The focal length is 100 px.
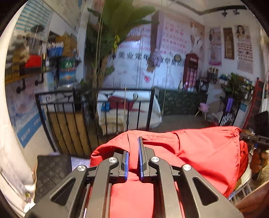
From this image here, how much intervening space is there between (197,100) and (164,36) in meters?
2.077

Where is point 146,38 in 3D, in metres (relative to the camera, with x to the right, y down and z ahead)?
(0.283, -1.781, 2.011)

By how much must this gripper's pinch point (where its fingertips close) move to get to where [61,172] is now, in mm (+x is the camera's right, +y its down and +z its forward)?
(-466, 349, 317)

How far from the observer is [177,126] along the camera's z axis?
2.177 metres

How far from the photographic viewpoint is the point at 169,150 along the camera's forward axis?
5.43 inches

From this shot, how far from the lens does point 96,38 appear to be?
5.772 ft

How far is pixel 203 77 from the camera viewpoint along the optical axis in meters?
2.506

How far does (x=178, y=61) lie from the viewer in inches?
90.65

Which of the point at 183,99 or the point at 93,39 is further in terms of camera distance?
the point at 183,99

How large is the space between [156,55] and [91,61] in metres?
1.535

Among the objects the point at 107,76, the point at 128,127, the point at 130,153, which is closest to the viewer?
the point at 130,153

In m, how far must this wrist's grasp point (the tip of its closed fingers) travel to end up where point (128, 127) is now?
1.518

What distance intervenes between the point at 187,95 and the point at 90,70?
2627 millimetres

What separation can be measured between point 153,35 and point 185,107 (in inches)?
86.37

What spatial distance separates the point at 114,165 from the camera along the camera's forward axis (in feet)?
0.246

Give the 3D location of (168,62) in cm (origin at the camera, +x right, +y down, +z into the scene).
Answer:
(85.4, -125.0, 231.3)

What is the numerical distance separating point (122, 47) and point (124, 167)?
99.68 inches

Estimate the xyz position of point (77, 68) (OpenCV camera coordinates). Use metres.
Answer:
(-1.269, -0.985, 1.918)

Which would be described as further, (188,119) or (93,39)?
(188,119)

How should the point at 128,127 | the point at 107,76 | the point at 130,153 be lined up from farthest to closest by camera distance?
1. the point at 107,76
2. the point at 128,127
3. the point at 130,153

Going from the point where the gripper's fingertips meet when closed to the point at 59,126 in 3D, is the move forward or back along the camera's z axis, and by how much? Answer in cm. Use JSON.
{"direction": "forward", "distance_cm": 80.3}

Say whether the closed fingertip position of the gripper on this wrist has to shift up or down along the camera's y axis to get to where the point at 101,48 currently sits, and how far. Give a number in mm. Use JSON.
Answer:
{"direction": "up", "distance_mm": 1432}

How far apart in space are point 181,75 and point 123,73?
1540mm

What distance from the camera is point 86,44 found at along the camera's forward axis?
5.917 feet

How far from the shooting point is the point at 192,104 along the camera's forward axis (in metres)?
2.767

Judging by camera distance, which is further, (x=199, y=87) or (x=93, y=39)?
(x=199, y=87)

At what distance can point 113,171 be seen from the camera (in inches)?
2.78
